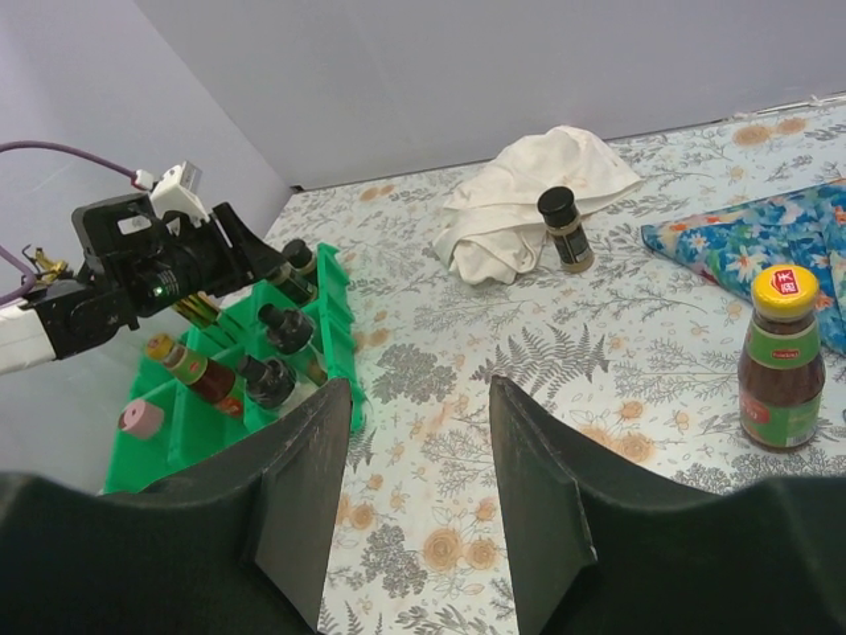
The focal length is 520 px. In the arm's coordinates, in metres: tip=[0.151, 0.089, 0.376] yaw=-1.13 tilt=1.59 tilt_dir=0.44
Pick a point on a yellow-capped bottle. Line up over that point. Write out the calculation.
Yellow-capped bottle: pixel (780, 369)
Spot straight below the gripper: (638, 627)
Error right in the image ≈ 0.142 m
Error up in the image ≈ 0.118 m
Image right, in the arm's axes = (cos(yaw), sin(yaw)) = (cos(-1.13), sin(-1.13)) = (0.427, -0.904)
Image up, in the arm's axes = (-sin(yaw), cos(yaw)) = (0.904, 0.427)
Move = error right × image right + error up × image up = 0.142 × (0.427, -0.904) + 0.118 × (0.904, 0.427) = (0.167, -0.078) m
New position = tip + move = (0.151, 0.089) + (0.167, -0.078) = (0.318, 0.011) m
Length of the move = √(0.167² + (-0.078)²) = 0.184 m
Lined up before the move (within 0.02 m)? 0.184 ≥ 0.02, so no
